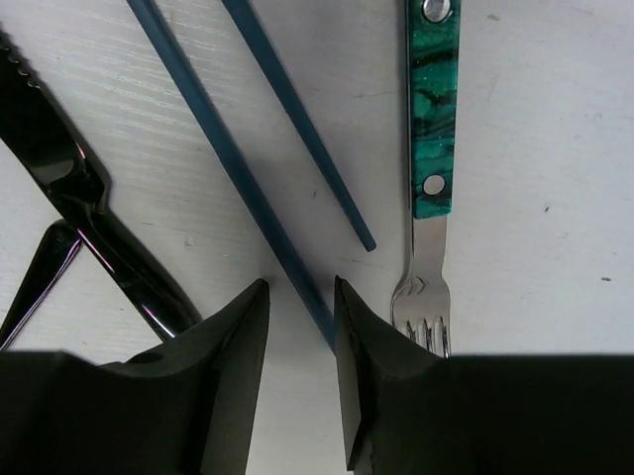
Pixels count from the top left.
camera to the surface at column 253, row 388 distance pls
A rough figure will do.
Somewhere near 4in.

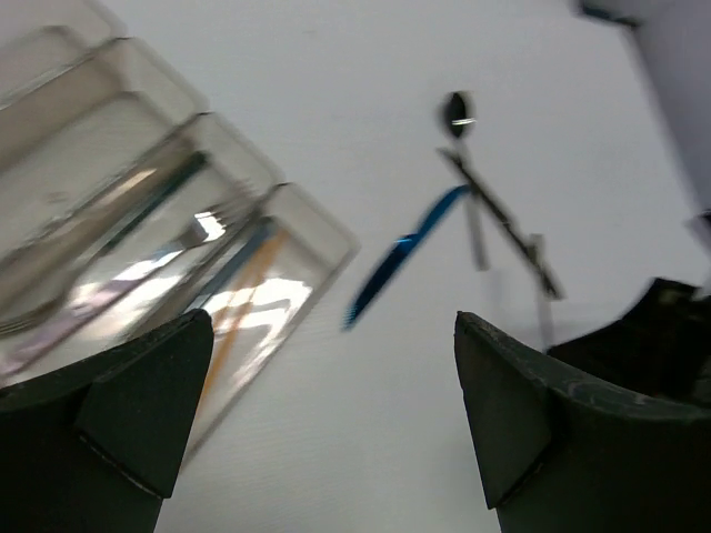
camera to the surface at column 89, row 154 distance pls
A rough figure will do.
Somewhere near 13in.

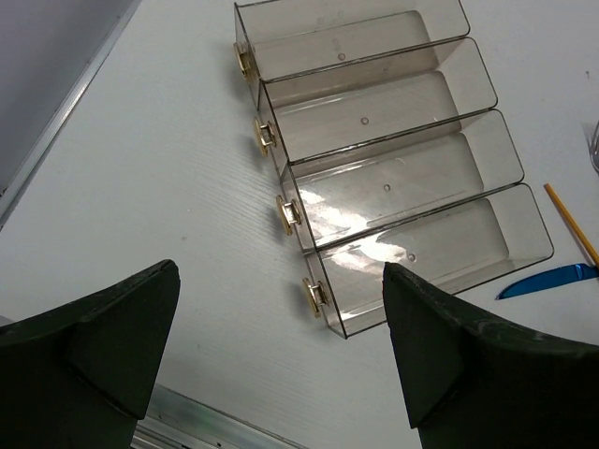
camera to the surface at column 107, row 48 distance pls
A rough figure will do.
Somewhere near 15in.

